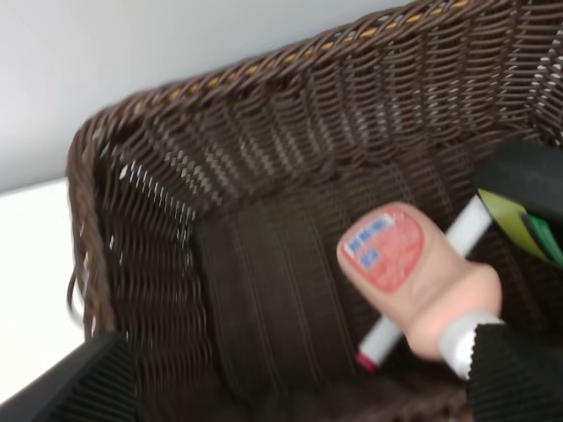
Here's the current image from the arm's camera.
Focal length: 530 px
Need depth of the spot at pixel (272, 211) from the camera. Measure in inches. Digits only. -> 13.4
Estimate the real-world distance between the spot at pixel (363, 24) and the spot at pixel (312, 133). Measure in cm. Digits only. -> 6.9
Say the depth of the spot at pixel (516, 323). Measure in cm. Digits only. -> 29.6
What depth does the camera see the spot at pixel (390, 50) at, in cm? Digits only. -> 27.7
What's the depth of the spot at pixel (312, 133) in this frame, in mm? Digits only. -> 314
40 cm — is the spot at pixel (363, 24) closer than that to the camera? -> Yes.
